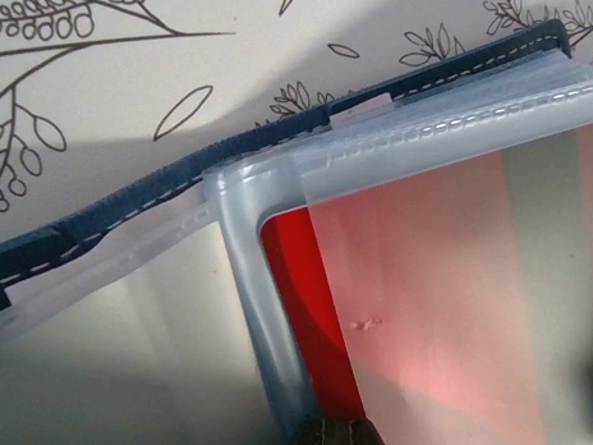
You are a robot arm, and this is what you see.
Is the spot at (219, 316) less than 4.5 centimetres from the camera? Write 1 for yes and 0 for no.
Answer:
0
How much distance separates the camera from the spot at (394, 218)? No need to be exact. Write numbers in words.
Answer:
eight centimetres
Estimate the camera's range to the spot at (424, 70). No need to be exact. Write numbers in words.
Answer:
ten centimetres
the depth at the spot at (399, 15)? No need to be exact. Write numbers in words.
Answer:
nine centimetres
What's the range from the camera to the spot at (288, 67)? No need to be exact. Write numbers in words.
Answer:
nine centimetres
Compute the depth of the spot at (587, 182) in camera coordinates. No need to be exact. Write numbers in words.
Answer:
eight centimetres
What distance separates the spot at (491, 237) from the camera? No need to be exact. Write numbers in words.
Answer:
eight centimetres
